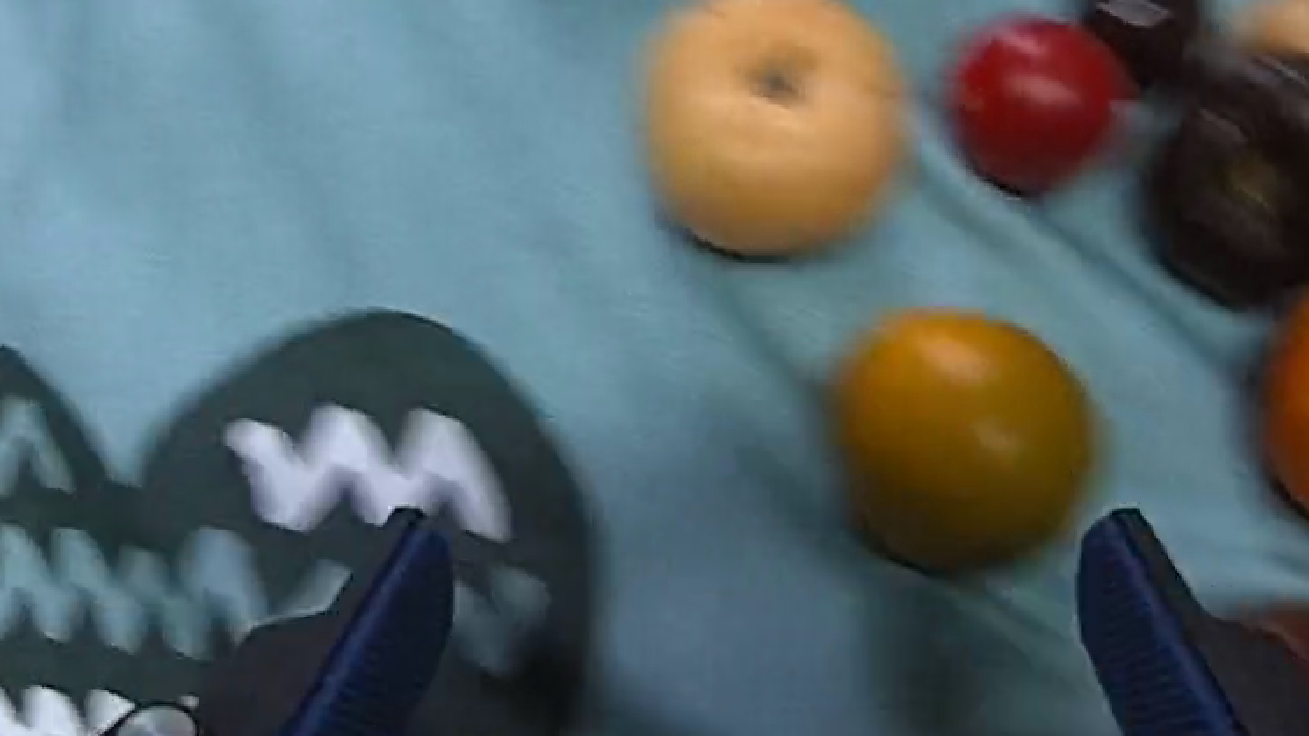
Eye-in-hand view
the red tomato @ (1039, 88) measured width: 3 centimeters
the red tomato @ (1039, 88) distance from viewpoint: 18 centimeters
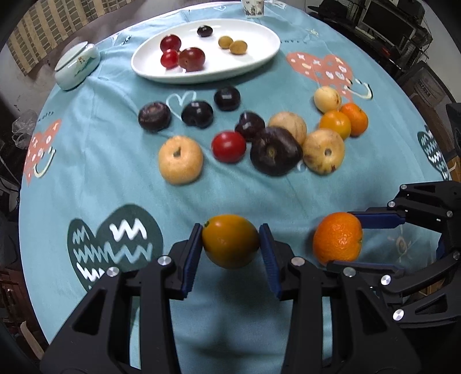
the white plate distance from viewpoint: 23 centimeters
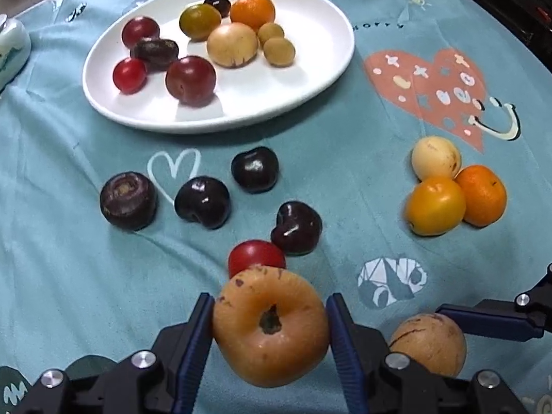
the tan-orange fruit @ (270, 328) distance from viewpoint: 11 centimeters
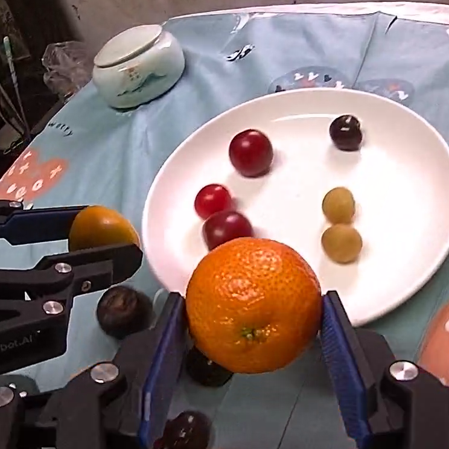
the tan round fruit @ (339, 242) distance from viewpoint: 25 centimeters
